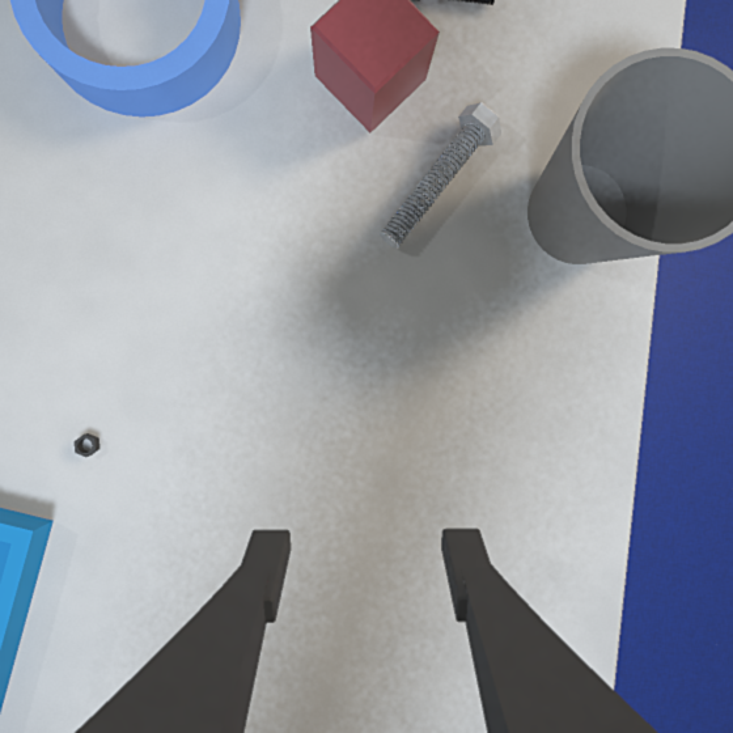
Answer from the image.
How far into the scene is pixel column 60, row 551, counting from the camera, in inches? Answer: Roughly 10 in.
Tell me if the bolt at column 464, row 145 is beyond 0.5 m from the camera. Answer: nope
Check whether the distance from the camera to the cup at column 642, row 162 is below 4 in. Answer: nope
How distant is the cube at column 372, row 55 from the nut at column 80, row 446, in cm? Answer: Best guess: 22 cm.
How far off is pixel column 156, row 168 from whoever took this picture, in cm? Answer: About 25 cm from the camera.
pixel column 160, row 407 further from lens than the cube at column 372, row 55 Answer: yep
